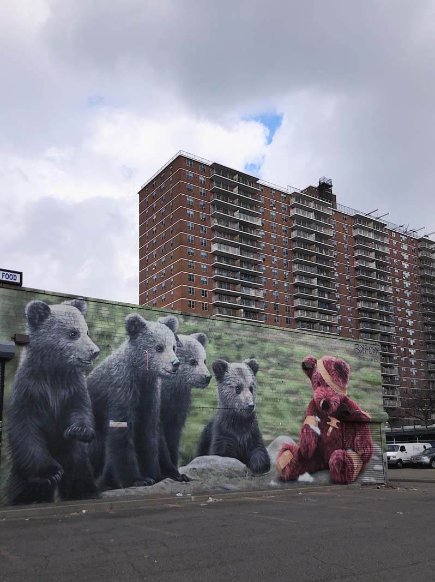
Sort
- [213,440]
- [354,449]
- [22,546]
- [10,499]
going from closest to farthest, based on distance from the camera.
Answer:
[22,546], [10,499], [213,440], [354,449]

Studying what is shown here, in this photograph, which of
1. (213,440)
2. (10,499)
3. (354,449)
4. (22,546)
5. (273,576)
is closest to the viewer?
(273,576)

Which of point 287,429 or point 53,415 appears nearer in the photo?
point 53,415

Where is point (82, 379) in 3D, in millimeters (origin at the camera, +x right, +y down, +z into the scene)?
(-4759, 3122, 18797)

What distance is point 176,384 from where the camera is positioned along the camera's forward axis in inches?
829

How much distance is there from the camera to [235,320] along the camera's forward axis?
80.4 feet

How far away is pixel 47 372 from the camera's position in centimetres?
1816

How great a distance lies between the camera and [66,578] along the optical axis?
773cm

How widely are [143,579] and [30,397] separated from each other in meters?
11.3

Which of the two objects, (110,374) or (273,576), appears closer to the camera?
(273,576)

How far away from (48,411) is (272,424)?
397 inches

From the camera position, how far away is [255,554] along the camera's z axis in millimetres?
9133

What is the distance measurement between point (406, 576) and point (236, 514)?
305 inches

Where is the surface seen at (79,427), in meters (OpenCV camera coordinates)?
(-4.74, 4.69, 18.42)

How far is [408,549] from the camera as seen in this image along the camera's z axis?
9492 millimetres

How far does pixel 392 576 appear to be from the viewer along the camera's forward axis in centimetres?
764

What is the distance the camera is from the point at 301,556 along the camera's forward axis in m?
8.90

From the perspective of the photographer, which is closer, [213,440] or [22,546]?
[22,546]

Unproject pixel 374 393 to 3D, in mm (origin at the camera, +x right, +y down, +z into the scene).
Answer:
(8170, 5314, 27891)

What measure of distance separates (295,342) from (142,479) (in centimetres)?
1000

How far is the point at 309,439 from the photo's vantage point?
2480 centimetres

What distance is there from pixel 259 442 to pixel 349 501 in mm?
5812

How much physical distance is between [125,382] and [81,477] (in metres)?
3.56
